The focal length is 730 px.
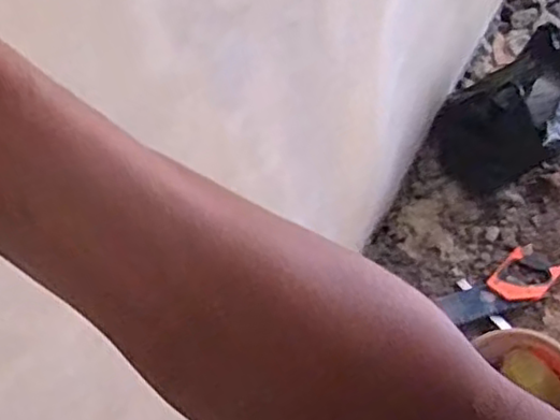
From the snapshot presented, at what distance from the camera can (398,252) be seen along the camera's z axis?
5.472 feet

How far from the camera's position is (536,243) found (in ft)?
5.541

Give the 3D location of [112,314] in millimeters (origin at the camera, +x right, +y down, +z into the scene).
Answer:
(-54, 35, 246)

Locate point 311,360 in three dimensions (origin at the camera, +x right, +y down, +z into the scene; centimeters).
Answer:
(1.1, 5.1, 24.3)

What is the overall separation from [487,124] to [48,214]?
1.607 meters

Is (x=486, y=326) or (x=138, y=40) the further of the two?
(x=486, y=326)

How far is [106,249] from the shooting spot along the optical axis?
23.4 centimetres

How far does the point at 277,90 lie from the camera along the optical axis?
0.856m

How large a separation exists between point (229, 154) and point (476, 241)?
1.037 metres

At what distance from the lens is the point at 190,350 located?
0.246 meters

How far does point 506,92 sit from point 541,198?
27.4 centimetres

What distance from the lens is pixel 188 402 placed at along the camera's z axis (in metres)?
0.259

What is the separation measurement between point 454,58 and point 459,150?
0.213 meters

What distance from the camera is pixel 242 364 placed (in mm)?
245

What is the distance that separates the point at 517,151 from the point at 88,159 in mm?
1657

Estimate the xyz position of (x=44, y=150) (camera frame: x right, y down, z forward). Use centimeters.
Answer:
(-6.7, -1.6, 22.7)

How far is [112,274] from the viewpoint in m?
0.237

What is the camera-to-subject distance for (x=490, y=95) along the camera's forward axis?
167.9 centimetres

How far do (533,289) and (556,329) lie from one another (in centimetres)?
10.1
